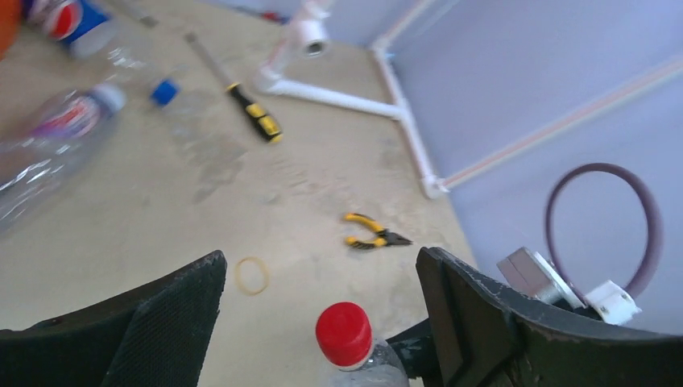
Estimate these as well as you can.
Would someone who claims the blue cap near column 164, row 93 lies right of the image centre be mistaken?
A. yes
B. no

A.

Which side of the blue cap near column 164, row 93, right or left, should a spoon go if it must sit between the blue cap near column 164, row 93 and the bottle near column 46, row 152 in the picture?
A. right
B. left

B.

Does the bottle near column 46, row 152 fall inside the left half of the frame?
A. yes
B. no

A.

